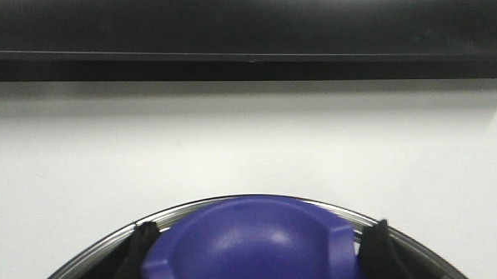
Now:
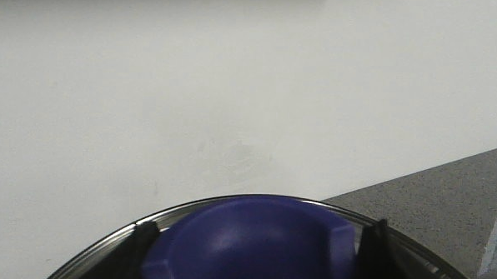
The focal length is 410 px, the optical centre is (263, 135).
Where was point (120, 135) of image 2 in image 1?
hidden
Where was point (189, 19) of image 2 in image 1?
[376, 135]
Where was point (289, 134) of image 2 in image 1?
[446, 233]
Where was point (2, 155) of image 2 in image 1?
hidden
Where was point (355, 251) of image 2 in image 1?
on the gripper
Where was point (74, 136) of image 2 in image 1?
hidden
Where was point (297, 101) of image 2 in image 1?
[456, 204]
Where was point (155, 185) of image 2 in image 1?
hidden
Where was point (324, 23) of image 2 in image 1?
[487, 141]
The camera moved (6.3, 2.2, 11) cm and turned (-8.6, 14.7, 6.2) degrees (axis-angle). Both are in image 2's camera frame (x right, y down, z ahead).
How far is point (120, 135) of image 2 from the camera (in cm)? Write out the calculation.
Same point in image 1: hidden, so can't triangulate
Estimated depth ≈ 35.6 cm
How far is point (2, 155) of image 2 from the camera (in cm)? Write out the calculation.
Same point in image 1: hidden, so can't triangulate
Estimated depth ≈ 32.0 cm
